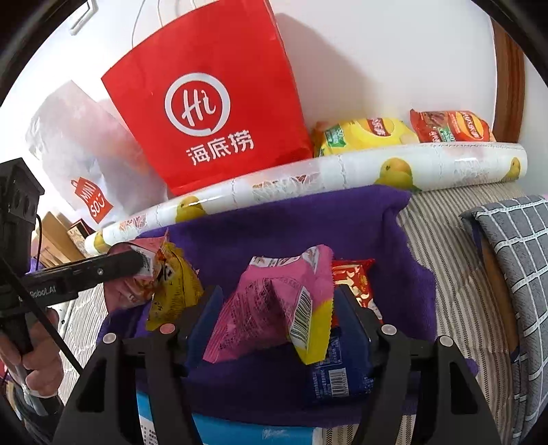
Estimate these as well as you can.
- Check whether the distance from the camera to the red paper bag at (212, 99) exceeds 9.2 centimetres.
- Yep.
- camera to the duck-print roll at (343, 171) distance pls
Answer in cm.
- Roughly 20.9 centimetres.
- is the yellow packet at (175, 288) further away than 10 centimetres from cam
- Yep.
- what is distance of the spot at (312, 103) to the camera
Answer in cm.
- Roughly 29.8 centimetres.
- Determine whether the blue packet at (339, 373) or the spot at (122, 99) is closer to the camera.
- The blue packet at (339, 373).
